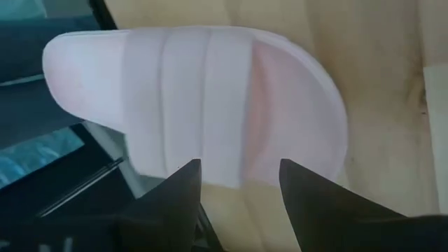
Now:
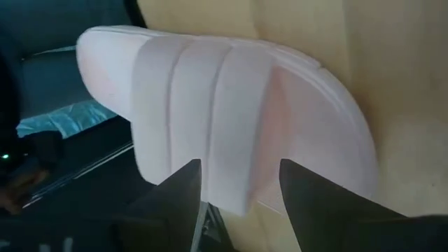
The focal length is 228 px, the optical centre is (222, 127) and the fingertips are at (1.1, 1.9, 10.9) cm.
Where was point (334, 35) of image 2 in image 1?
[297, 12]
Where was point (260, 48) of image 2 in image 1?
[237, 28]
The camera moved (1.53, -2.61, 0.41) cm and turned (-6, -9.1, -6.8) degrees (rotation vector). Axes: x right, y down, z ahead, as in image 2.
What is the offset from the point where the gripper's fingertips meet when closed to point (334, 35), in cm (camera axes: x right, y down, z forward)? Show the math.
In image 1: (297, 12)
Lens distortion: small
Corrected for the turn = (297, 12) rotated by (6, 9.1, 6.8) degrees = (363, -17)
Parallax in y = -17 - 35 = -52 px
Pixels from centre = -17 - 127 = -144 px
Depth = (focal length × move down - pixels from centre × move ahead) / parallax = (228 × (-2.61) - (-144) × 0.41) / (-52) = (-595.08 - (-59.04)) / (-52) = -536.04 / (-52) = 10.3 cm
Right of the camera = (x - centre x) × depth / focal length = (334 - 222) × 10.3 / 228 = 5.1 cm
Down from the camera = (y - centre y) × depth / focal length = (35 - 127) × 10.3 / 228 = -4.2 cm
From the fingertips = (right, down, depth) - fingertips = (5.1, -4.2, 10.3) - (1.1, 1.9, 10.9) = (4.0, -6.1, -0.6) cm
Would the fingertips close on that exact spot? no
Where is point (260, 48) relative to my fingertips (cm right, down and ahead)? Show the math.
In image 1: (237, 28)
Lens distortion: small
Corrected for the turn = (237, 28) rotated by (6, 9.1, 6.8) degrees = (290, 0)
Parallax in y = 0 - 48 = -48 px
Pixels from centre = 0 - 127 = -127 px
Depth = (focal length × move down - pixels from centre × move ahead) / parallax = (228 × (-2.61) - (-127) × 0.41) / (-48) = (-595.08 - (-52.07)) / (-48) = -543.01 / (-48) = 11.3 cm
Right of the camera = (x - centre x) × depth / focal length = (260 - 222) × 11.3 / 228 = 1.9 cm
Down from the camera = (y - centre y) × depth / focal length = (48 - 127) × 11.3 / 228 = -3.9 cm
From the fingertips = (right, down, depth) - fingertips = (1.9, -3.9, 11.3) - (1.1, 1.9, 10.9) = (0.8, -5.8, 0.4) cm
Would the fingertips close on that exact spot? no
